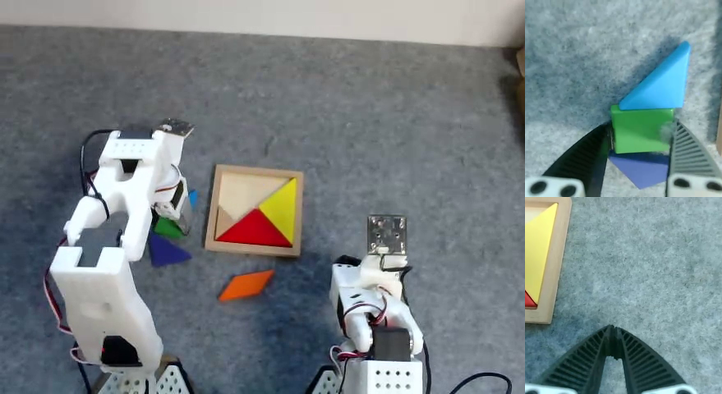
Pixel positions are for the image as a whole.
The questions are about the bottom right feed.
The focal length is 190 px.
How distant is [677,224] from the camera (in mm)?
177

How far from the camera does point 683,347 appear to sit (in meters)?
0.146

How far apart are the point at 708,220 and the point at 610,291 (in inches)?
4.44

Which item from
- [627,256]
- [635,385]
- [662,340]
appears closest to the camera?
[635,385]

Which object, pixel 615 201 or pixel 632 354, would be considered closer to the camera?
pixel 632 354

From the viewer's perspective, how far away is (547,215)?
0.173 meters

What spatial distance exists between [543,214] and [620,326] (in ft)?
0.399

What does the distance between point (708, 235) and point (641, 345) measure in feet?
0.410

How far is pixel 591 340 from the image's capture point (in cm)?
11.4

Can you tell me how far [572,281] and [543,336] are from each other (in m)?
0.049

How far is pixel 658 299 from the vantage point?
0.157 metres

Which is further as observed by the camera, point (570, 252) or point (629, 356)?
point (570, 252)

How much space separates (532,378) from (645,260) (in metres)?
0.128

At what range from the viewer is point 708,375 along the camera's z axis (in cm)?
13.9

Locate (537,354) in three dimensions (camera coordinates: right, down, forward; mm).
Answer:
(-66, 45, 148)

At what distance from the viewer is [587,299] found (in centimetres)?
15.9

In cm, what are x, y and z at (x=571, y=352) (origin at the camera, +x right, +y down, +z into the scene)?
(-2.6, 2.9, 9.9)

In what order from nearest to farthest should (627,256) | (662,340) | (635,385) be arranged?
(635,385), (662,340), (627,256)

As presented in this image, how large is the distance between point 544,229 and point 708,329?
0.160 meters

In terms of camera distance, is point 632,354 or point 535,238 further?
point 535,238

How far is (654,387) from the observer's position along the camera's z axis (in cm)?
8.1

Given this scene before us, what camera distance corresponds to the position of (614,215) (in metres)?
0.182

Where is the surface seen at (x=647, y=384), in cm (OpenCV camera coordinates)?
(1.0, 3.8, 8.2)
